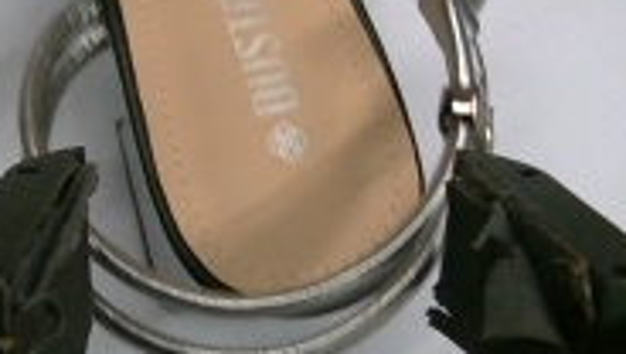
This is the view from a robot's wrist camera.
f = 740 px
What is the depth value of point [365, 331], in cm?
Roughly 18.3 centimetres.
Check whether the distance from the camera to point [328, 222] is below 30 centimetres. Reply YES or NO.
YES.
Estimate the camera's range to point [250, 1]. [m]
It's about 0.158 metres away.
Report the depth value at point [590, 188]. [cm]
21.2 centimetres.
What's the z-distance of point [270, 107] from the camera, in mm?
Approximately 154 millimetres.
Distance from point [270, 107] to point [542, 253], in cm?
I'd say 8.1 centimetres.
